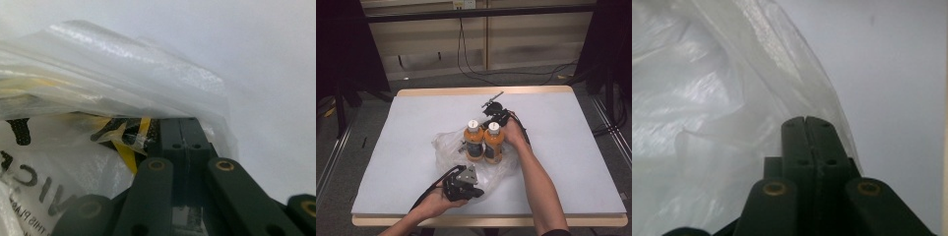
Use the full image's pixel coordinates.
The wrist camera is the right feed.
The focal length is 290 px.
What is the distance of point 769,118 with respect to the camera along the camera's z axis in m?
0.10

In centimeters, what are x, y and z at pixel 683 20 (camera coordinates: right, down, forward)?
(-5.1, -4.6, 13.7)

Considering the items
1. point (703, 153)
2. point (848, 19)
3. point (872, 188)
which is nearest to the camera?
point (872, 188)

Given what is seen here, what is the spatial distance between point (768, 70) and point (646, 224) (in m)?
0.07

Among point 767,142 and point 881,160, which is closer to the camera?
point 767,142

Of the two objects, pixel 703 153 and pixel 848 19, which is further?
pixel 848 19

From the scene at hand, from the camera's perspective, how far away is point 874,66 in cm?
13.9

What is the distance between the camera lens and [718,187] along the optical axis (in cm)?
9.2

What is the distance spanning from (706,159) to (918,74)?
10.3 cm

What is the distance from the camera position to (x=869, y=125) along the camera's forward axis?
0.13 m

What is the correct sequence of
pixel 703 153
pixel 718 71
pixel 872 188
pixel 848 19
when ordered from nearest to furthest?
pixel 872 188 → pixel 703 153 → pixel 718 71 → pixel 848 19

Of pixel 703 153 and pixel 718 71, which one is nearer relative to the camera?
pixel 703 153

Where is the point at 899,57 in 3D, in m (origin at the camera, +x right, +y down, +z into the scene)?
(0.052, -0.029, 0.141)

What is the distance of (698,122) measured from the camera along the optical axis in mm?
108

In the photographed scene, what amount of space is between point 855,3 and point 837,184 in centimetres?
11.0

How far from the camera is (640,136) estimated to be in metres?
0.11

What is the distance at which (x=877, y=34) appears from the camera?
146 mm

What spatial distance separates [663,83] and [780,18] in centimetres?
6.3

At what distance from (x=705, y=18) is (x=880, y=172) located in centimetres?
10.4

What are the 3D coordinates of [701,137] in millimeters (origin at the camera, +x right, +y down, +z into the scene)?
(-31, 7, 100)

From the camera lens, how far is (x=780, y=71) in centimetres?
11.4

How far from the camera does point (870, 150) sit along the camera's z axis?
0.409ft

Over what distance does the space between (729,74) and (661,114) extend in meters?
0.03
